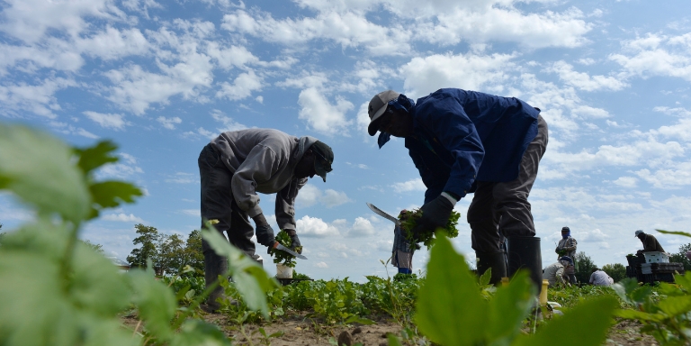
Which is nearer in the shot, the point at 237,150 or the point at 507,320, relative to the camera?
the point at 507,320

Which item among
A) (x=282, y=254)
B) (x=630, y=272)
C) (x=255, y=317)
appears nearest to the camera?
(x=255, y=317)

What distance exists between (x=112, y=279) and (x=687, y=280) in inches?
44.5

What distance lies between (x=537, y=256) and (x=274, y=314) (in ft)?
6.77

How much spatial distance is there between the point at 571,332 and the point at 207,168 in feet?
16.2

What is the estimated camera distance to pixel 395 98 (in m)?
4.49

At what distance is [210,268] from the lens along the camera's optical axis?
4.53 meters

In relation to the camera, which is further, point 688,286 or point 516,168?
point 516,168

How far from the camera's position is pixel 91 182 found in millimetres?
496

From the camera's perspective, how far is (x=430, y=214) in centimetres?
343

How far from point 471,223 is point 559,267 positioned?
320 inches

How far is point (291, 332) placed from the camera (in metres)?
2.52

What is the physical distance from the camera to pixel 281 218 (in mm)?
6375

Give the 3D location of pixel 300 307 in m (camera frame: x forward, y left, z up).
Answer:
(3.64, 0.36, -1.09)

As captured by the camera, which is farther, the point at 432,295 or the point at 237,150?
the point at 237,150

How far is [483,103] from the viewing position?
413 cm

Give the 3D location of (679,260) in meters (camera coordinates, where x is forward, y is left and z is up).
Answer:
(40.07, -29.98, -7.87)

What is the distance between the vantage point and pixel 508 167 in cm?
384

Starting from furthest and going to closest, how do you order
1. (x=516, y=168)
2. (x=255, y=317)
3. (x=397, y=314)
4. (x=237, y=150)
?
(x=237, y=150)
(x=516, y=168)
(x=255, y=317)
(x=397, y=314)

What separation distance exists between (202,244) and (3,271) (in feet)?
15.6

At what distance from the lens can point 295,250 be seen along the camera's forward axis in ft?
21.0

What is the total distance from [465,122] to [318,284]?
7.46ft

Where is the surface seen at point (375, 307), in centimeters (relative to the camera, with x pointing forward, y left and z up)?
(334, -22, -100)
